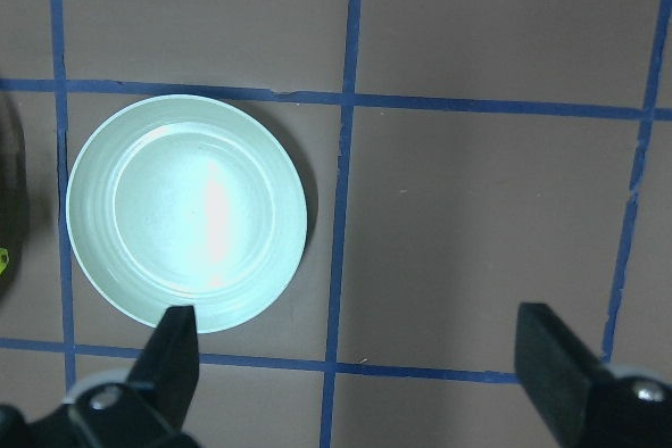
<question>I need to line up with the plate at (188, 213). How far sideways (centimetres)? Format: JSON Use signs: + is right.</question>
<answer>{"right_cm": -12.6}</answer>
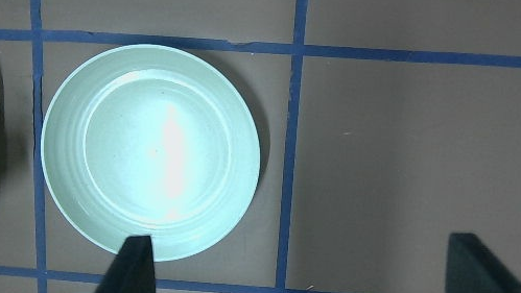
<question>I need to line up with the pale mint plate at (151, 150). How far sideways (centimetres)? Format: JSON Use signs: + is right.</question>
<answer>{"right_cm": -12.2}</answer>
